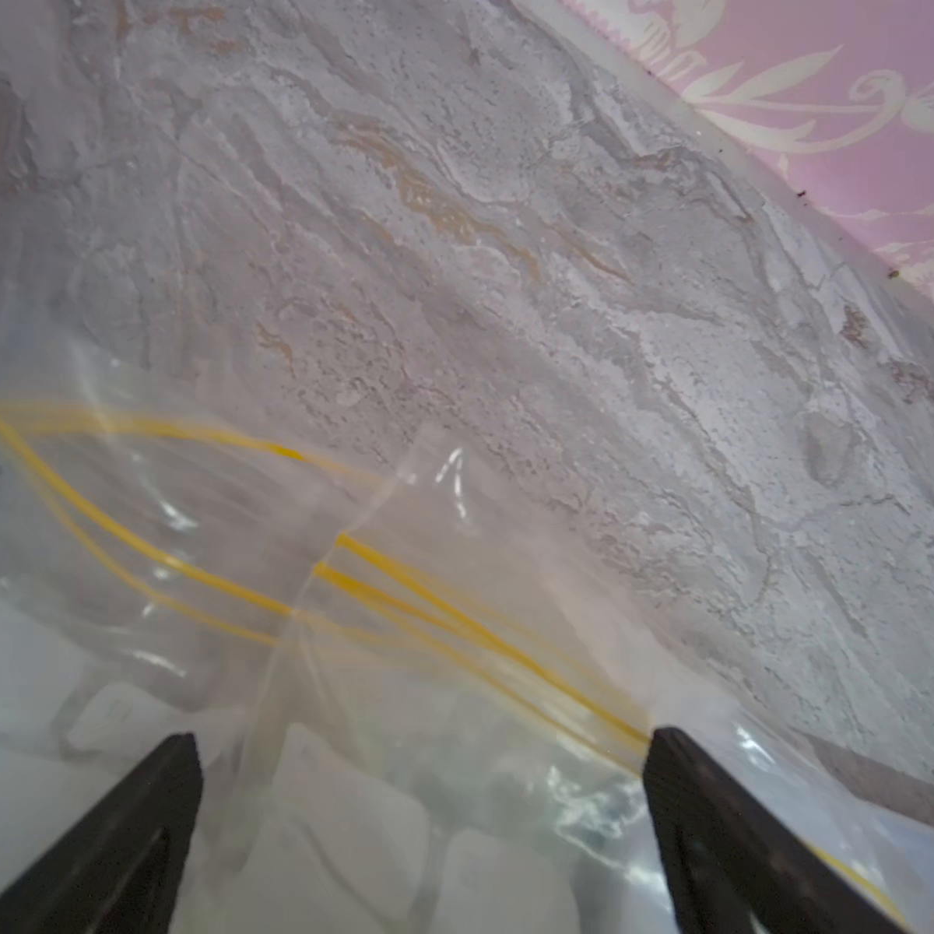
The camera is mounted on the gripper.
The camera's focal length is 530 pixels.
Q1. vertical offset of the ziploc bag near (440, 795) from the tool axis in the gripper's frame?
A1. down by 4.6 cm

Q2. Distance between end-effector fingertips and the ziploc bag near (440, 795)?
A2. 5.2 cm

